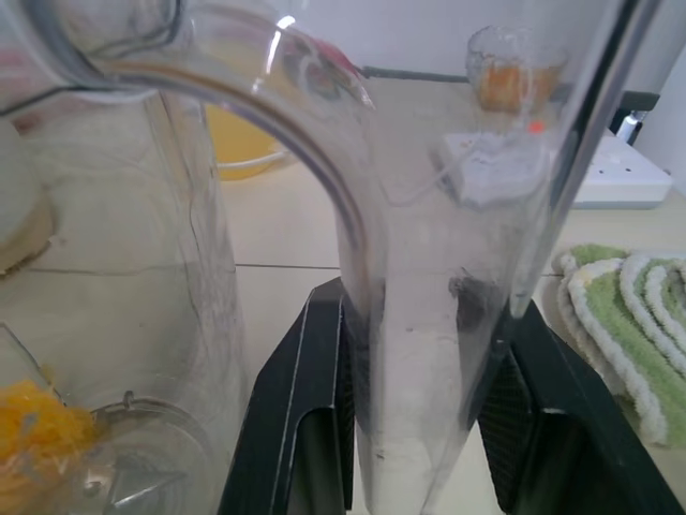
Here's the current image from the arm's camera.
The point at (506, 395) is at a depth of 6.5 cm.
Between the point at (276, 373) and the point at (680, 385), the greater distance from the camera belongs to the point at (680, 385).
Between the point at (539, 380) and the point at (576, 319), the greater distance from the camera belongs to the point at (576, 319).
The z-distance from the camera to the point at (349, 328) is 7.1 cm.
